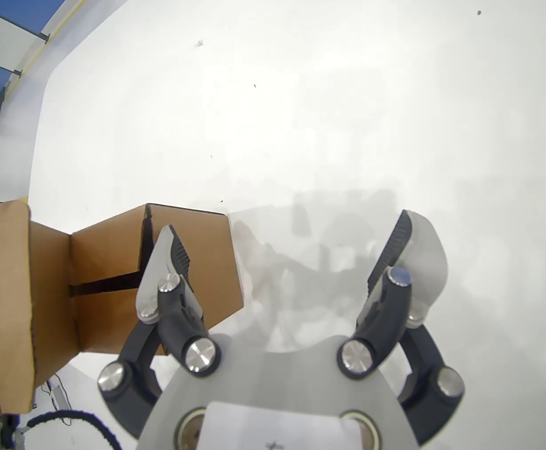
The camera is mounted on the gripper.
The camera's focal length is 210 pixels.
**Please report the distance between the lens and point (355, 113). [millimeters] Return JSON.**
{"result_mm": 149}

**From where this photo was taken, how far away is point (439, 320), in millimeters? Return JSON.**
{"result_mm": 125}

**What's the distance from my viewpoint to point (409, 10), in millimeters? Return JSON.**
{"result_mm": 134}

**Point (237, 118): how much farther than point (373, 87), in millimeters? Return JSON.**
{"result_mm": 49}

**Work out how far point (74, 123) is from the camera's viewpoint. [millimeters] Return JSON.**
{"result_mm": 351}

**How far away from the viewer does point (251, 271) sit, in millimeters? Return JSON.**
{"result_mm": 179}

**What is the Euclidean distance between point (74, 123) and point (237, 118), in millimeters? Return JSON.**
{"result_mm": 370}

